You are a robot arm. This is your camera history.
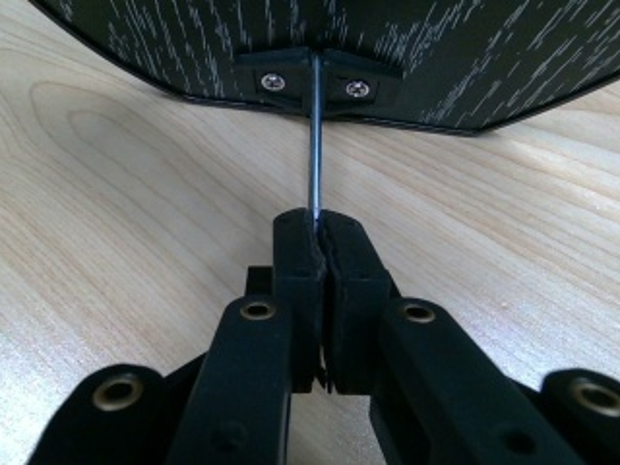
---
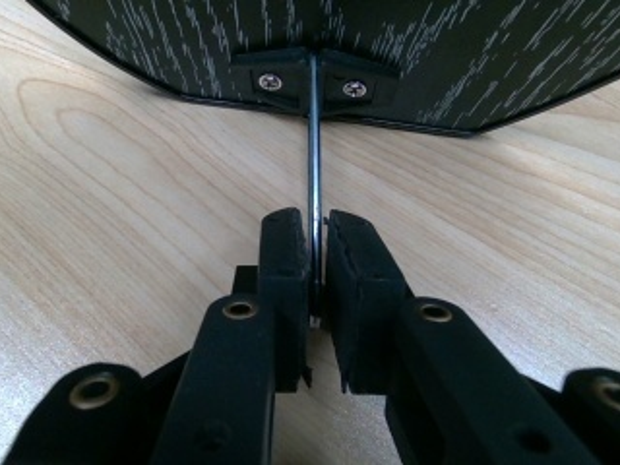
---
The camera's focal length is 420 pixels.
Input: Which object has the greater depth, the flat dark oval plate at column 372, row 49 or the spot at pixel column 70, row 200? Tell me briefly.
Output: That would be the spot at pixel column 70, row 200.
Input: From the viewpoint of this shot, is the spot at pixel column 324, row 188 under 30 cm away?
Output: Yep
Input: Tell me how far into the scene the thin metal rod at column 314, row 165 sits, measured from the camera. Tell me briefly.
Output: The depth is 10.4 cm.
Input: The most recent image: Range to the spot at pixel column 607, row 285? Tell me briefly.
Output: I'd say 12.1 cm.
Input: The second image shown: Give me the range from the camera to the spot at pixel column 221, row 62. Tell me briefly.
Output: I'd estimate 10.4 cm.
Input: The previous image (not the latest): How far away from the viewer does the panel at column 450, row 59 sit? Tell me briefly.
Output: Roughly 10.7 cm.
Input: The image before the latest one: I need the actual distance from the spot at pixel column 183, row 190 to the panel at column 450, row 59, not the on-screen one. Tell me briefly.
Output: About 8.1 cm apart.
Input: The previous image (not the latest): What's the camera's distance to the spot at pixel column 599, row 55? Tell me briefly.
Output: Roughly 10.1 cm.
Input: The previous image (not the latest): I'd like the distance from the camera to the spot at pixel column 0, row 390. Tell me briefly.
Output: It's 9.2 cm away.
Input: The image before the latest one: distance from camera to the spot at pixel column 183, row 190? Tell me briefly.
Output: Looks like 12.4 cm.
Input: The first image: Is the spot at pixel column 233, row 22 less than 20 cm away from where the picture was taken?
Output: Yep
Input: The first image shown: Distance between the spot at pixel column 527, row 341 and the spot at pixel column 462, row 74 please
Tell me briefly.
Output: It comes to 7.0 cm.
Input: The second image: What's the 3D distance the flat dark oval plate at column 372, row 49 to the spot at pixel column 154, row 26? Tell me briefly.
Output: roughly 5.0 cm
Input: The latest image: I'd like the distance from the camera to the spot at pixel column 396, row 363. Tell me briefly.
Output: It's about 7.4 cm away.
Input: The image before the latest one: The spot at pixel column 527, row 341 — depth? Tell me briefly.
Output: Somewhere near 10.9 cm.
